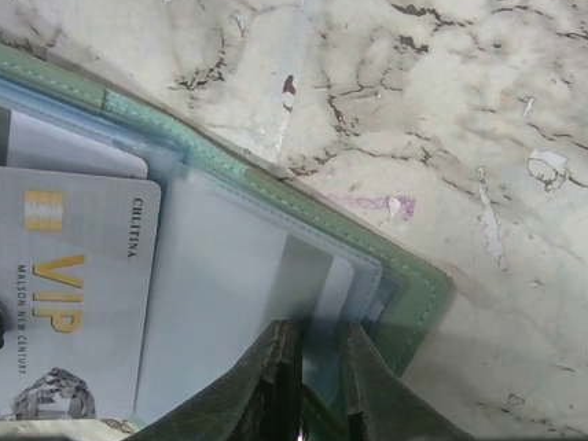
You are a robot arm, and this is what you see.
Between pixel <3, 250> and pixel <368, 29>, the object deeper in the scene is pixel <3, 250>.
Comparing pixel <528, 47> with the credit card at pixel <35, 287>, the object at greater depth is the credit card at pixel <35, 287>.
From the lens, pixel <271, 291> is about 0.153 metres away.
The depth of pixel <74, 348> is 0.171 metres.
The range from the camera to pixel <477, 300> is 0.136 metres.
Pixel <349, 188> has a depth from the camera of 0.143 metres.
